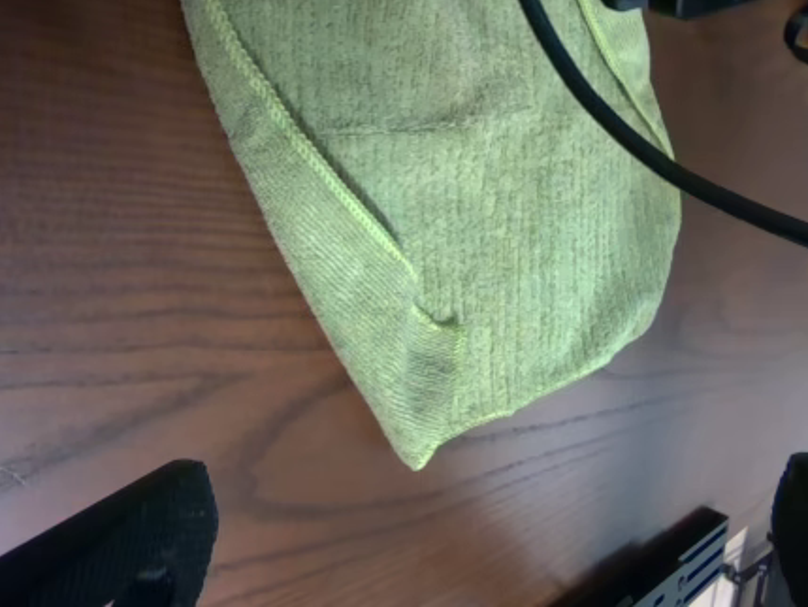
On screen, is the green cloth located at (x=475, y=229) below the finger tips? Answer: No
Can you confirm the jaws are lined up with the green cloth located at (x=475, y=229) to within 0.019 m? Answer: No
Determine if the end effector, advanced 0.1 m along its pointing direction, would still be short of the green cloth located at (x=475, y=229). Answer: Yes
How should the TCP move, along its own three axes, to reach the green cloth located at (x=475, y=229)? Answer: 0.004 m to the left, 0.040 m down and 0.202 m forward
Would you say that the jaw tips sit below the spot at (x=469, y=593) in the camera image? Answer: No
